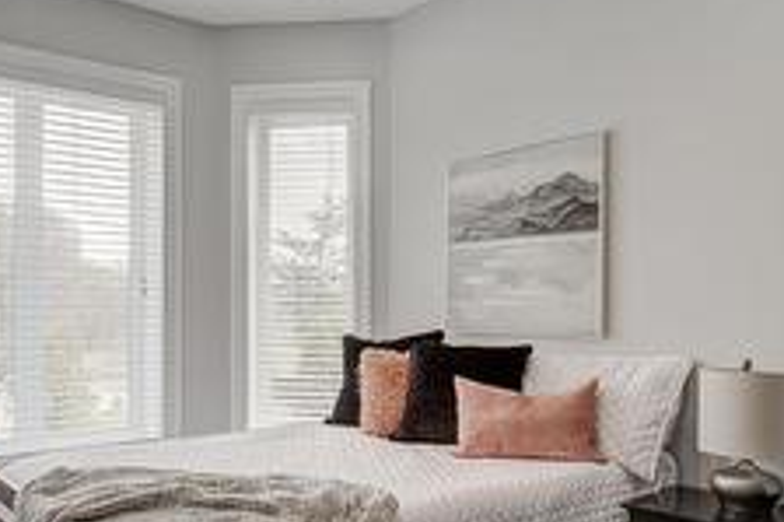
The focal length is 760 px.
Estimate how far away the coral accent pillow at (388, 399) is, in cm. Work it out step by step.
Edges: (387, 349), (380, 438)
Actual span ≈ 39.6 cm
Span in the image = √((387 − 380)² + (438 − 349)²) = 89 px
Distance from the camera = focal length × actual span / span in the image = 760 × 39.6 / 89 = 338.2 cm
